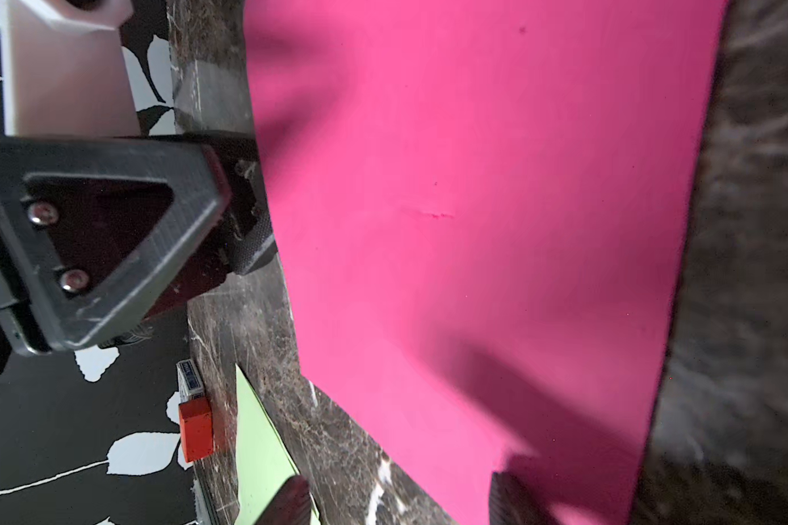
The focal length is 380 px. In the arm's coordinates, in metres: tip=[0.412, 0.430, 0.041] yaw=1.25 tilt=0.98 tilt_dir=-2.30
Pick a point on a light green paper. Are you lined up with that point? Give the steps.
Light green paper: at (262, 475)
Where the gripper would land if lowered straight down: (456, 458)
Offset right in the image: about -0.190 m
Offset up in the image: about -0.108 m
Image right, in the arm's axes = (cos(yaw), sin(yaw)) = (cos(1.25), sin(1.25)) = (0.315, 0.949)
Image up, in the arm's axes = (-sin(yaw), cos(yaw)) = (-0.949, 0.315)
Move = offset right * image right + offset up * image up = -0.190 * (0.315, 0.949) + (-0.108) * (-0.949, 0.315) = (0.043, -0.214) m
Target = tip + move = (0.412, 0.430) + (0.043, -0.214) = (0.455, 0.216) m
Distance to move = sqrt(0.043^2 + (-0.214)^2) = 0.218 m
Lined up (within 0.02 m)? 0.218 >= 0.02, so no
